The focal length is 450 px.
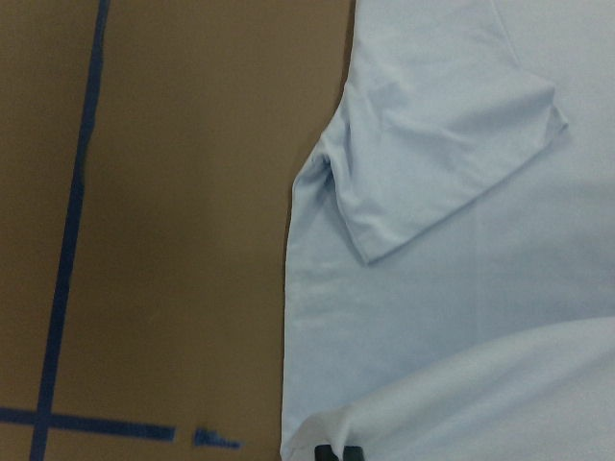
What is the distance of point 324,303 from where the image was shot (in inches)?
12.67

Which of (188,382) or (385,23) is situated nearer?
(188,382)

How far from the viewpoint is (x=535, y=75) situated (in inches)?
13.32

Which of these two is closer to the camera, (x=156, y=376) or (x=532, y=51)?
(x=156, y=376)

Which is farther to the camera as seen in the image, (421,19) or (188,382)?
(421,19)

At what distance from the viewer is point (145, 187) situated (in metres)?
0.324

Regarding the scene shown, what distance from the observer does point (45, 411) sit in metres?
0.306

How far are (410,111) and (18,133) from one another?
11.32 inches

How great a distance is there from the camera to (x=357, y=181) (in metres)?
0.328

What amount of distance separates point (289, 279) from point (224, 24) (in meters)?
0.197

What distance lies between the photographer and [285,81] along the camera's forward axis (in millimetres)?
334

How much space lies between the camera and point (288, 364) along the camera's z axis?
317mm

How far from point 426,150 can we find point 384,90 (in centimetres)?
5.4

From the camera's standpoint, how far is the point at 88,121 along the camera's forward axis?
12.84 inches

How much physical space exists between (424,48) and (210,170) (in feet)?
0.605

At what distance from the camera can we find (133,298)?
12.46 inches

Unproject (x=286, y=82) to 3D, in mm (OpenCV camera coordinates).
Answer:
(-16, -113, 334)

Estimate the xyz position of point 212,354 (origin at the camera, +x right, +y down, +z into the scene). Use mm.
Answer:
(-67, 86, 315)

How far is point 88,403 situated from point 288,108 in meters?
0.253

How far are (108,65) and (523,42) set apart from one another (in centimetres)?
31.3

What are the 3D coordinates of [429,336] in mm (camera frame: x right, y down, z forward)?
(87, 74, 320)
